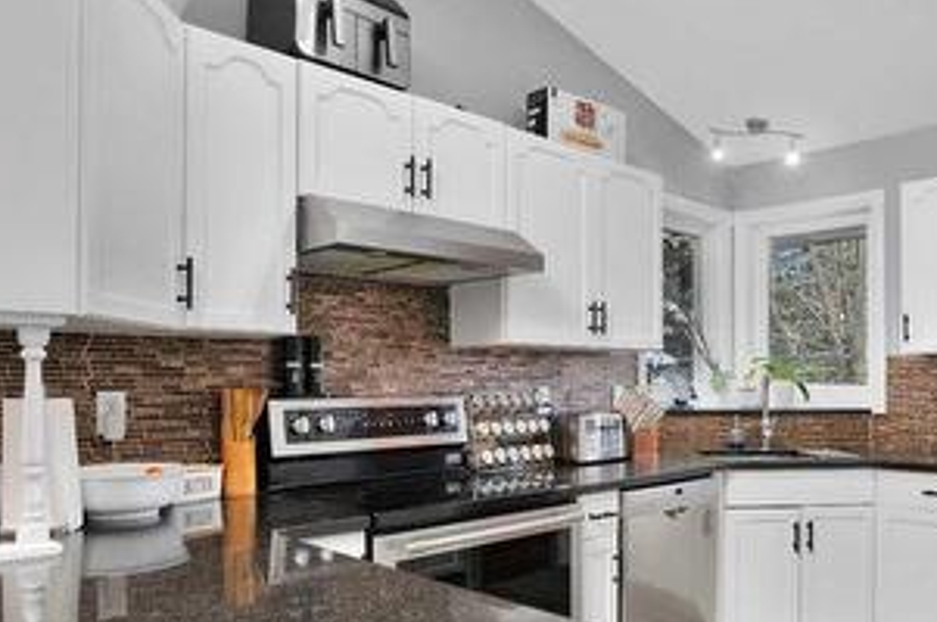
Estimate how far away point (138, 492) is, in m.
1.927
